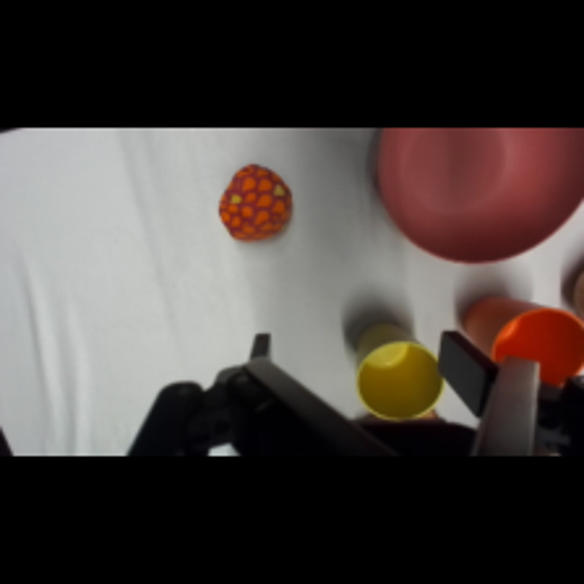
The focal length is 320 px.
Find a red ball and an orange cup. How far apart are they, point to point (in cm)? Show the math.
Red ball: at (254, 202), depth ≈ 28.6 cm
Orange cup: at (540, 342), depth ≈ 31.3 cm
Gap across the image ≈ 31.1 cm
Depth gap = 31.3 - 28.6 = 2.7 cm
Total distance = sqrt(gap across the image^2 + depth gap^2) = sqrt(31.1^2 + 2.7^2) = 31.2 cm
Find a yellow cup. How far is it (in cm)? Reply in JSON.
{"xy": [400, 374], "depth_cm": 34.3}
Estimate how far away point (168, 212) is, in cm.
34.2
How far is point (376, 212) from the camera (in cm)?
32.8
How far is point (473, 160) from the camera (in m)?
0.308
